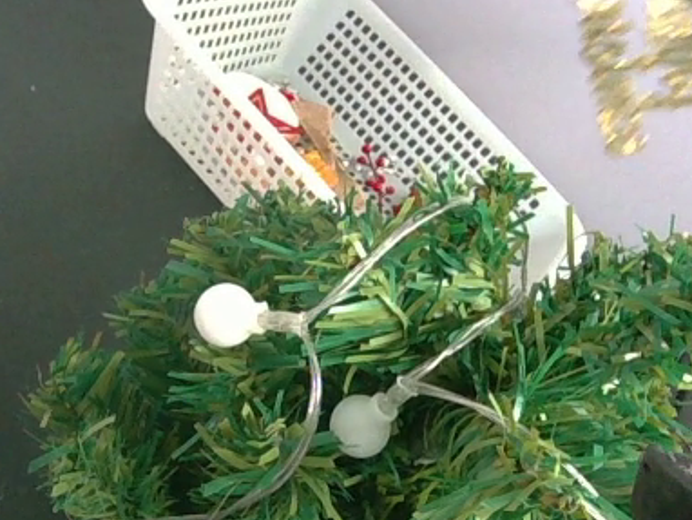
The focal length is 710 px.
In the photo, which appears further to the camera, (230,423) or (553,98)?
(553,98)

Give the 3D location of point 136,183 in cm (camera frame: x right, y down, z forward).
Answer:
(-14.8, -5.4, 49.5)

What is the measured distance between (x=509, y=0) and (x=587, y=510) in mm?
830

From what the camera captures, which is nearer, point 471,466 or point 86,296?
point 471,466

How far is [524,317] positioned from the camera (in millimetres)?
186

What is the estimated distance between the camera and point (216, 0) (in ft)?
1.765

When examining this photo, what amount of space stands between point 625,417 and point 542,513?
0.034 metres

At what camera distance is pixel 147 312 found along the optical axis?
209 millimetres

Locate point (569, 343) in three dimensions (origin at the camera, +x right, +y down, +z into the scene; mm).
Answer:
(54, 20, 175)

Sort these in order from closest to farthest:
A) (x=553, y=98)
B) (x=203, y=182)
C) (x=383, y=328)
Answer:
(x=383, y=328) → (x=203, y=182) → (x=553, y=98)

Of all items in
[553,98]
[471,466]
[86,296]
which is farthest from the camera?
[553,98]

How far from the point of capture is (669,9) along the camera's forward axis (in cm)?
34.6

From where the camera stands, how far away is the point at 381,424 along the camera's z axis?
17.4 centimetres

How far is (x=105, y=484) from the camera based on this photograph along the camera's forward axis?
183 millimetres

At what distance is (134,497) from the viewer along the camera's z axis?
187 mm

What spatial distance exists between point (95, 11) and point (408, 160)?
30.3 cm

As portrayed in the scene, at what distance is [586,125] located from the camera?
0.874 metres

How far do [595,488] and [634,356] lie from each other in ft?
0.103

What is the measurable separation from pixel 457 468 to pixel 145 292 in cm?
10.7

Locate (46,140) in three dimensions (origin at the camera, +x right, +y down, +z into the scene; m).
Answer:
(-0.203, -0.081, 0.469)

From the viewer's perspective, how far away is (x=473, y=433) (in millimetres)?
163

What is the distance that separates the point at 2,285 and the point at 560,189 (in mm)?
707

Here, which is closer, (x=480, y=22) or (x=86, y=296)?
(x=86, y=296)
